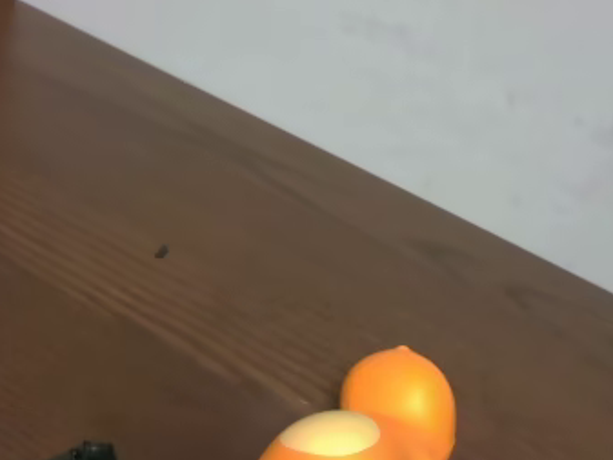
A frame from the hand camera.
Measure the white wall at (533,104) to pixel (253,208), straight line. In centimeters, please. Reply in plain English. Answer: It comes to 27.9 centimeters.
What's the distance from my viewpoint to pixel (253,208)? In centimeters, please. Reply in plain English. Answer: The depth is 49.8 centimeters.
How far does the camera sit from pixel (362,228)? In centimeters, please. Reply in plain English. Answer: The camera is 52.8 centimeters from pixel (362,228).
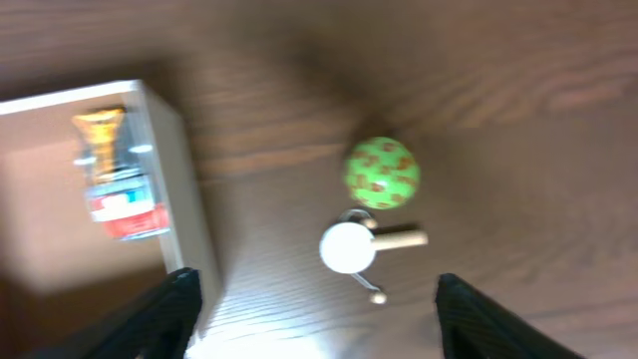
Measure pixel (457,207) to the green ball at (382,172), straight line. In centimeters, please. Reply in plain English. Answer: It comes to 12.4 centimeters.
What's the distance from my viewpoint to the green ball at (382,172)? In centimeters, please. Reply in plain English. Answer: The depth is 27.3 centimeters.
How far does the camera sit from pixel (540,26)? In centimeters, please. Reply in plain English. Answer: The camera is 36.9 centimeters from pixel (540,26).
